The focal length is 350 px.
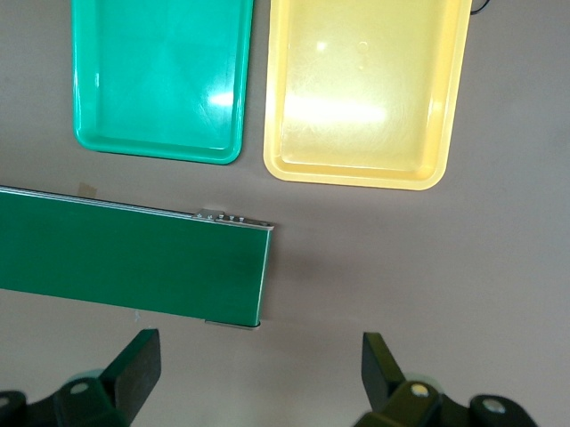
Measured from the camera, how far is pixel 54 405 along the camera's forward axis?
0.325 ft

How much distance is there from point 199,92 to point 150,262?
26.2cm

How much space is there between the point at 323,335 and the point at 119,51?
0.552 metres

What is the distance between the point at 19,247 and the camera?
1.636 ft

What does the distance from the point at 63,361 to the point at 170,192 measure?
38.0 cm

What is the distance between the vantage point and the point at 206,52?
1.648 ft

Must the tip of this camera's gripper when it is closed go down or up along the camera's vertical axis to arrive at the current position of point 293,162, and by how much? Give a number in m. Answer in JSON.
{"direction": "up", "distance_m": 0.140}

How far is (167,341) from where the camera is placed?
1.971ft

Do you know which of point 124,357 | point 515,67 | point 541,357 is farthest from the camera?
point 541,357

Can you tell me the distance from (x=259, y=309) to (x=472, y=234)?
1.153ft

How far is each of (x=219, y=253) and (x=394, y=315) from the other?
0.310m

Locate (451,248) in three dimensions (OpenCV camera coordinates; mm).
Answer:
(262, 54, 546)

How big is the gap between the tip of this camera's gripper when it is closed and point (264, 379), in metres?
0.503

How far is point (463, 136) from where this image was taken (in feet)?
1.674

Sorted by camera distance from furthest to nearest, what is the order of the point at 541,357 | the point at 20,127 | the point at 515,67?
the point at 541,357, the point at 20,127, the point at 515,67

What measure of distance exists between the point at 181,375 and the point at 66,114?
478mm

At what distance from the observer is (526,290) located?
55.4cm

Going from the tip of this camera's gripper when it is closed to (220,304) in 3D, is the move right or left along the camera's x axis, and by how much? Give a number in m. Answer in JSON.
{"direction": "left", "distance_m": 0.087}

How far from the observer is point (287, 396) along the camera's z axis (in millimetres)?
613

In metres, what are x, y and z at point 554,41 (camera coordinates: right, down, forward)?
(0.374, -0.243, 0.479)

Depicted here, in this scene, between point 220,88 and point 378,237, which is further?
point 378,237

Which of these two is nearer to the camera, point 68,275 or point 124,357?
point 124,357

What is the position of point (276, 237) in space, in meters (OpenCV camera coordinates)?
(-0.017, 0.037, 0.555)

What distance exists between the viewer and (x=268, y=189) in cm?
54.0

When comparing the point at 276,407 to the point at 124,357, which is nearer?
the point at 124,357

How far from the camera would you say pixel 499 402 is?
0.310 ft

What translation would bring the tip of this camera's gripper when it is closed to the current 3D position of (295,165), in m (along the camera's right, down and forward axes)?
(0.023, -0.134, 0.359)
